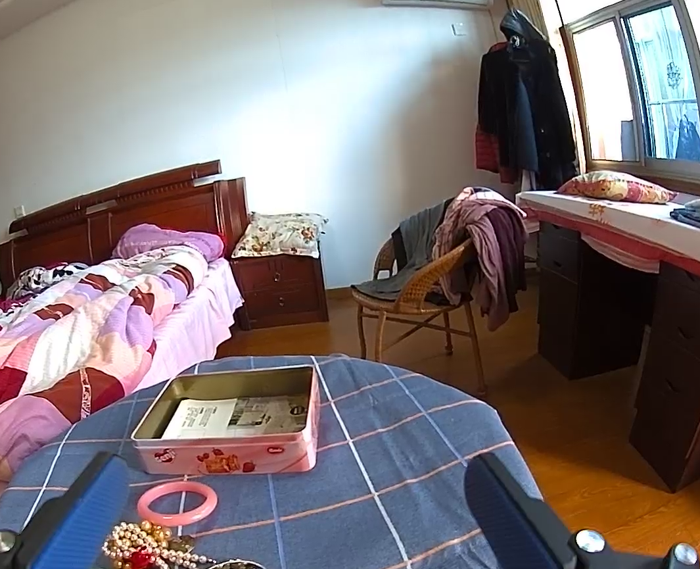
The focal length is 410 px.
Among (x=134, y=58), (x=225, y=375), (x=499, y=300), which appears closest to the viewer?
(x=225, y=375)

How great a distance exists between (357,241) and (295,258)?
56.4 cm

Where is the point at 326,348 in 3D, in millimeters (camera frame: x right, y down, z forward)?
(-122, 334, 2077)

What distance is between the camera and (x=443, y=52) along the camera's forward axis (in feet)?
8.069

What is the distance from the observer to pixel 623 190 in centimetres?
118.8

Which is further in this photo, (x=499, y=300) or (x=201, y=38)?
(x=201, y=38)

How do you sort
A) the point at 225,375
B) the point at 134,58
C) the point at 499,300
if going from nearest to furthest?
the point at 225,375
the point at 499,300
the point at 134,58

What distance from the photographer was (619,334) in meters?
1.483

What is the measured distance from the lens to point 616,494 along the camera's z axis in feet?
2.972

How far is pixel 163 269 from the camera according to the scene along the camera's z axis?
162.8cm

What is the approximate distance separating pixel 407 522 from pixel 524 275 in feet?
3.991

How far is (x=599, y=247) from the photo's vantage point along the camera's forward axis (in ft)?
3.945

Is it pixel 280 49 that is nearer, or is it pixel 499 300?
pixel 499 300

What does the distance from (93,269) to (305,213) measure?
132.2 cm

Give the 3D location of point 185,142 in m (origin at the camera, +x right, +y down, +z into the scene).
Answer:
(-1.057, -0.986, 2.430)

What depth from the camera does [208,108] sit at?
7.869 ft

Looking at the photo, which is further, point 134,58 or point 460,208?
point 134,58

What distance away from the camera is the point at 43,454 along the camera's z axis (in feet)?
1.202

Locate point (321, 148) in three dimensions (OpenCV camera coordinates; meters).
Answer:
(-0.164, -0.893, 2.546)

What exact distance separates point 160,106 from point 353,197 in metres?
1.460

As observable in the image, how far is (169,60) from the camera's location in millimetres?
2277

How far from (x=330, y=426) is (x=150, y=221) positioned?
2.328 m

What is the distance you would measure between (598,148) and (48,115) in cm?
389.4
